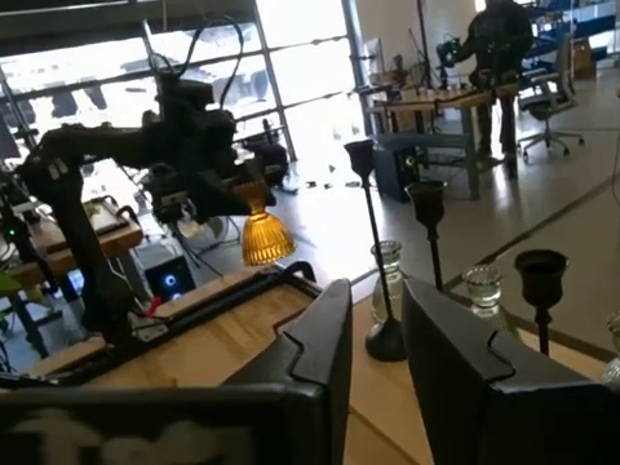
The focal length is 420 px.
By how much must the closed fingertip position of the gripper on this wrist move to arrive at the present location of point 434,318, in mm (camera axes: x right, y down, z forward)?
(5, -1, -28)

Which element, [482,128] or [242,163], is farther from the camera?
[482,128]

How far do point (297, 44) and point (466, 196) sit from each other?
2868mm

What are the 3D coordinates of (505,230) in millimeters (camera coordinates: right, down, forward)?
(1356, -14, 2785)

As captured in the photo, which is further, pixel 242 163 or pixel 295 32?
pixel 295 32

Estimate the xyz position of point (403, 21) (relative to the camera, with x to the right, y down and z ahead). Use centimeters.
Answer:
(103.6, -232.7, 449.0)

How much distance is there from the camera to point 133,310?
92.5 centimetres

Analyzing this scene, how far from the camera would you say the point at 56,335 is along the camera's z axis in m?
2.921

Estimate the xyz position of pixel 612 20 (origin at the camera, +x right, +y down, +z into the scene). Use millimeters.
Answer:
(3318, -2331, 4246)

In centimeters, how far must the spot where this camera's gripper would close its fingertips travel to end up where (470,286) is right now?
31.7

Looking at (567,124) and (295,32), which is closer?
(567,124)

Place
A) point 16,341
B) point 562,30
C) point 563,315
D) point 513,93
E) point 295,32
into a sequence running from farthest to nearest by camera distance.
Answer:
point 295,32
point 562,30
point 513,93
point 16,341
point 563,315

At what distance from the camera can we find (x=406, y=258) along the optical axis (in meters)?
2.790

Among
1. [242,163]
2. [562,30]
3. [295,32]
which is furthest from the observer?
[295,32]

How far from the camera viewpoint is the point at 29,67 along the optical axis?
13.865ft

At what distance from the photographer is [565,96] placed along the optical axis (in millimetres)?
3834

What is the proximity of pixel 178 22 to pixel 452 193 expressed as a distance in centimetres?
346.1

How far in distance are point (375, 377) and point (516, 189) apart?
3.446 m

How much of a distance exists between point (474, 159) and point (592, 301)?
68.54 inches

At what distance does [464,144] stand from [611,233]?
4.438 feet

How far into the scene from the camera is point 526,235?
104.42 inches

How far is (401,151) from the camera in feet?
12.085

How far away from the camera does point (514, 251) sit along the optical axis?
8.208ft

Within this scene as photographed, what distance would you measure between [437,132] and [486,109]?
44.7 centimetres

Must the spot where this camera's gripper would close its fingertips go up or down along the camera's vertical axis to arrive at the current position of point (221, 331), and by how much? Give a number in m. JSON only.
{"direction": "down", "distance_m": 0.187}

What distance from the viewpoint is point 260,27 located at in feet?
15.956

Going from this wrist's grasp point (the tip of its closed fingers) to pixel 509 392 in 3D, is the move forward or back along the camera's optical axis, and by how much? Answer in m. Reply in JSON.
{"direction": "back", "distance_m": 0.054}
